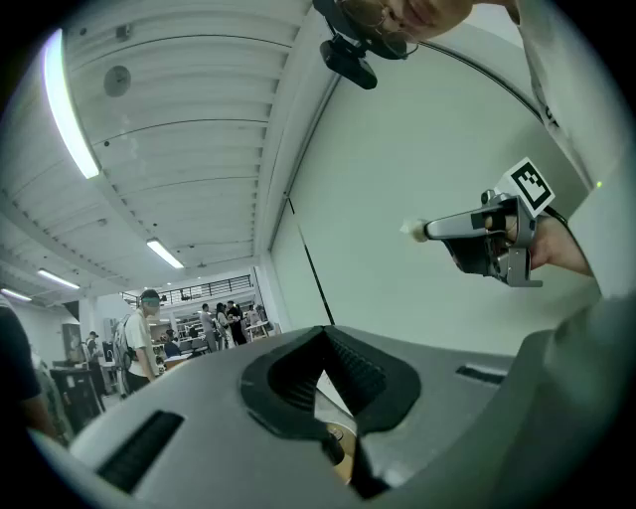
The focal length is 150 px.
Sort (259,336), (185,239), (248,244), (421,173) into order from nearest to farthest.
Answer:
(421,173), (185,239), (248,244), (259,336)

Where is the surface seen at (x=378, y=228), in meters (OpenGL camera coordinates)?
(0.338, 0.143, -0.830)

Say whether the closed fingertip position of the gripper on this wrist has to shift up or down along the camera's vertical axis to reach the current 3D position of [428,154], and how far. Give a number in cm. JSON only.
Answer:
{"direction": "up", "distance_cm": 48.3}

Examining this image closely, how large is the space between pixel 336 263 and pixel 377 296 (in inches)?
17.15

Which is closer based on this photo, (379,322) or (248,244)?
(379,322)

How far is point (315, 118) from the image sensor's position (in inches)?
40.68

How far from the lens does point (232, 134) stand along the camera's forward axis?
3.631 feet

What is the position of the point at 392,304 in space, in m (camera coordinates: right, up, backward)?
(0.433, -0.311, -0.823)

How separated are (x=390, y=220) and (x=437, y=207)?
25.6 cm

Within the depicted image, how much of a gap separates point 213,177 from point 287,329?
2.83 m

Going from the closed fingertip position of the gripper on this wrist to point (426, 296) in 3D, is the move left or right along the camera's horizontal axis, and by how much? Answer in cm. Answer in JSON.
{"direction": "right", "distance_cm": 52.1}

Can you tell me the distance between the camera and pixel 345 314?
48.42 inches

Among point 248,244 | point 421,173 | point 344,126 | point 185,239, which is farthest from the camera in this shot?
point 248,244

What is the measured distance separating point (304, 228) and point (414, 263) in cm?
117.1

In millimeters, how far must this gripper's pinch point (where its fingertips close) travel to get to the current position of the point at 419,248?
714

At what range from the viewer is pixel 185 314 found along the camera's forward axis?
4.25 metres

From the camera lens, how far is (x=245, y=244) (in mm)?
3252

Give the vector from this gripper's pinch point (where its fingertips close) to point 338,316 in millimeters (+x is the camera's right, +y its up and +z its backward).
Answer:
(167, -541, -1220)

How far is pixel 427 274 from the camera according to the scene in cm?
62.1

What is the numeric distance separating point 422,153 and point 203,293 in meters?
6.37

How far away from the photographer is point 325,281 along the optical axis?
1417mm

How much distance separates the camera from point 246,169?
5.120 feet

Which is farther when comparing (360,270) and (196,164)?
(196,164)

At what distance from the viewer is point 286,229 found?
2091 millimetres

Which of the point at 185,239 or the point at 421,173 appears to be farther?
the point at 185,239

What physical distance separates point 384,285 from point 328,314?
78.7cm

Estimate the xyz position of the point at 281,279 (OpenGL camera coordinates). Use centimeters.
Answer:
(-72.2, -51.7, -280.1)
